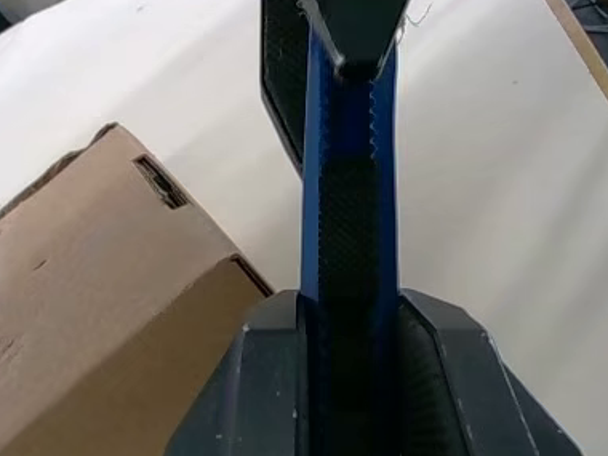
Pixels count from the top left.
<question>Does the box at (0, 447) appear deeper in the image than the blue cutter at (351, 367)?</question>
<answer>yep</answer>
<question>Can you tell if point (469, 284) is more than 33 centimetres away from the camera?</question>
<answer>nope</answer>
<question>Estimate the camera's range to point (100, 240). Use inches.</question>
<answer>It's about 5.8 inches away.</answer>
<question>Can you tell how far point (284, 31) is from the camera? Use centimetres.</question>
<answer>14.4 centimetres, roughly.</answer>
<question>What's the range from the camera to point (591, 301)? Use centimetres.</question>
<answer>15.2 centimetres, roughly.</answer>
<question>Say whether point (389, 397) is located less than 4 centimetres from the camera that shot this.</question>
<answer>nope</answer>
